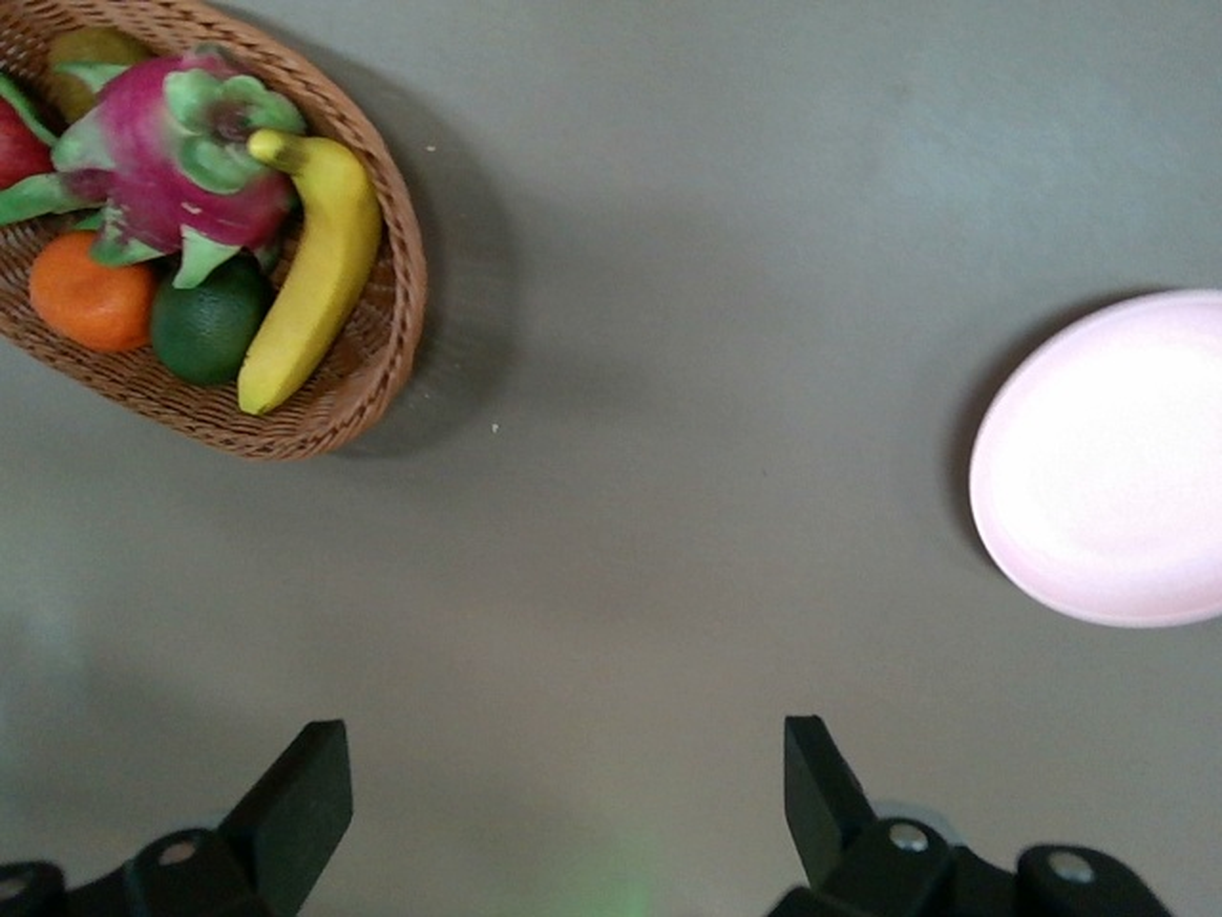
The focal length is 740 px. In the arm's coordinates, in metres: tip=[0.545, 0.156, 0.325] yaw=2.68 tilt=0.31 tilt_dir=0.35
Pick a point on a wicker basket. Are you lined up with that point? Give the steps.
Wicker basket: pixel (340, 402)
Spot straight below the gripper: (702, 386)
Error right in the image ≈ -0.221 m
Error up in the image ≈ -0.005 m
Image right, in the arm's axes = (cos(yaw), sin(yaw)) = (cos(2.68), sin(2.68)) = (-0.895, 0.445)
Image up, in the arm's axes = (-sin(yaw), cos(yaw)) = (-0.445, -0.895)
Move = error right × image right + error up × image up = -0.221 × (-0.895, 0.445) + (-0.005) × (-0.445, -0.895) = (0.200, -0.094) m
Target = tip + move = (0.545, 0.156) + (0.200, -0.094) = (0.745, 0.062) m
Length of the move = √(0.200² + (-0.094)²) = 0.221 m
Lined up (within 0.02 m)? 0.221 ≥ 0.02, so no
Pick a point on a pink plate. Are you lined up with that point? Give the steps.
Pink plate: pixel (1096, 459)
Spot straight below the gripper: (702, 386)
Error right in the image ≈ 0.231 m
Error up in the image ≈ -0.033 m
Image right, in the arm's axes = (cos(yaw), sin(yaw)) = (cos(2.68), sin(2.68)) = (-0.895, 0.445)
Image up, in the arm's axes = (-sin(yaw), cos(yaw)) = (-0.445, -0.895)
Move = error right × image right + error up × image up = 0.231 × (-0.895, 0.445) + (-0.033) × (-0.445, -0.895) = (-0.192, 0.132) m
Target = tip + move = (0.545, 0.156) + (-0.192, 0.132) = (0.353, 0.288) m
Length of the move = √((-0.192)² + 0.132²) = 0.233 m
Lined up (within 0.02 m)? 0.233 ≥ 0.02, so no
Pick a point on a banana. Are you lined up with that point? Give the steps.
Banana: pixel (340, 234)
Spot straight below the gripper: (702, 386)
Error right in the image ≈ -0.197 m
Error up in the image ≈ 0.096 m
Image right, in the arm's axes = (cos(yaw), sin(yaw)) = (cos(2.68), sin(2.68)) = (-0.895, 0.445)
Image up, in the arm's axes = (-sin(yaw), cos(yaw)) = (-0.445, -0.895)
Move = error right × image right + error up × image up = -0.197 × (-0.895, 0.445) + 0.096 × (-0.445, -0.895) = (0.134, -0.174) m
Target = tip + move = (0.545, 0.156) + (0.134, -0.174) = (0.679, -0.018) m
Length of the move = √(0.134² + (-0.174)²) = 0.220 m
Lined up (within 0.02 m)? 0.220 ≥ 0.02, so no
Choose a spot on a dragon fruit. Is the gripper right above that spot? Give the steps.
Dragon fruit: pixel (159, 157)
Spot straight below the gripper: (702, 386)
Error right in the image ≈ -0.253 m
Error up in the image ≈ 0.134 m
Image right, in the arm's axes = (cos(yaw), sin(yaw)) = (cos(2.68), sin(2.68)) = (-0.895, 0.445)
Image up, in the arm's axes = (-sin(yaw), cos(yaw)) = (-0.445, -0.895)
Move = error right × image right + error up × image up = -0.253 × (-0.895, 0.445) + 0.134 × (-0.445, -0.895) = (0.167, -0.233) m
Target = tip + move = (0.545, 0.156) + (0.167, -0.233) = (0.712, -0.077) m
Length of the move = √(0.167² + (-0.233)²) = 0.287 m
Lined up (within 0.02 m)? 0.287 ≥ 0.02, so no
